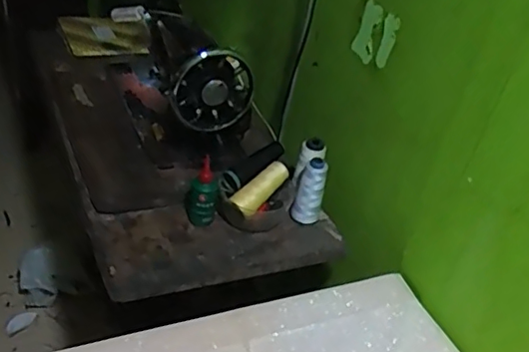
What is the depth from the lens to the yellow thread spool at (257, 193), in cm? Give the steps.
Opposite edges: (231, 208), (285, 165)
Physical span across the view ≈ 11.2 cm
Span in pixels = √((285 - 231)² + (208 - 165)²) = 69 px
Focal length ≈ 590 px
Distance = focal length · physical span / span in pixels = 590 · 11.2 / 69 = 95.8 cm
